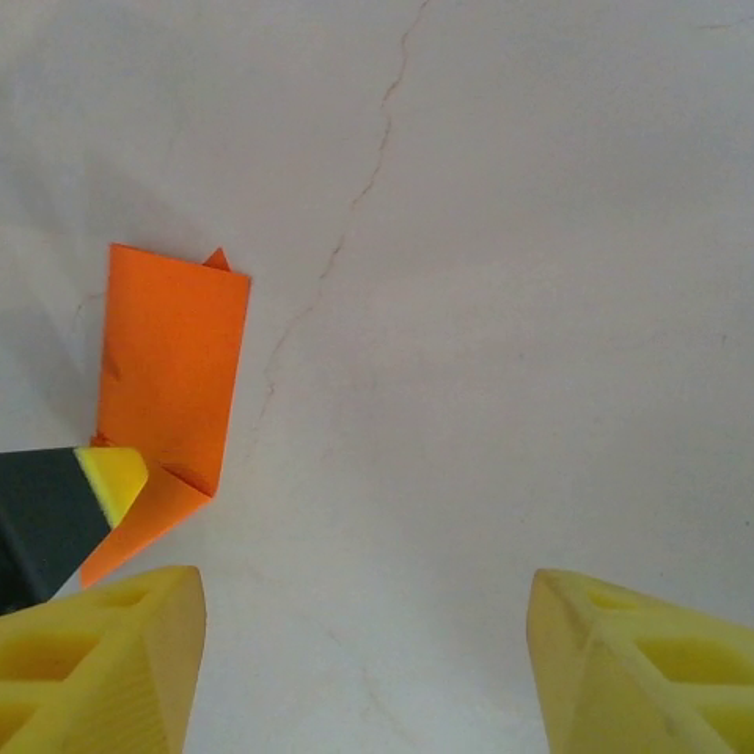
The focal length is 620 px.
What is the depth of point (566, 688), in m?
0.078
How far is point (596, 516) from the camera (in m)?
0.172
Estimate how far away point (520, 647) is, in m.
0.188
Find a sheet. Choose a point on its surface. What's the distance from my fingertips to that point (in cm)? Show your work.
Where the fingertips would meet: pixel (367, 597), depth ≈ 9.4 cm
Sheet: pixel (173, 363), depth ≈ 28.9 cm
Forward = object depth − fingertip depth = 28.9 − 9.4 = 19.5 cm
Right of the fingertips ≈ -8.8 cm
Down from the fingertips ≈ -4.0 cm
Distance = √(forward² + right² + down²) = √(19.5² + (-8.8)² + (-4.0)²) = 21.8 cm
